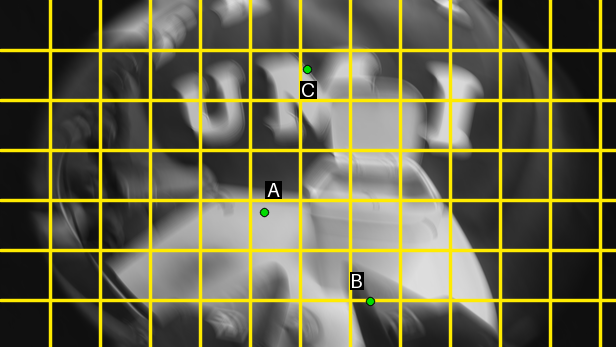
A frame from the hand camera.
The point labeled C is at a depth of 49.9 centimetres.
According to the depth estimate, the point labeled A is 74.8 centimetres from the camera.
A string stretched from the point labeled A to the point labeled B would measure 70.4 centimetres.
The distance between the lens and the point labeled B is 8.4 centimetres.
